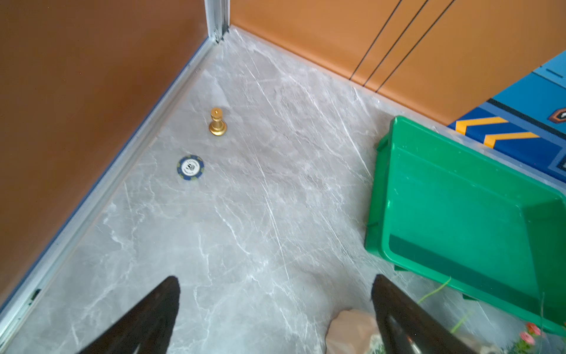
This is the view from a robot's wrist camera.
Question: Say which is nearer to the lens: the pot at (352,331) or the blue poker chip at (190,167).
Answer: The pot is closest.

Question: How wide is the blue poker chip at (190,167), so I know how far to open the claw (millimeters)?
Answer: My estimate is 41 millimeters.

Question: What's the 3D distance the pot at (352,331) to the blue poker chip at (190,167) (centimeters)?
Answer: Close to 30.4 centimeters.

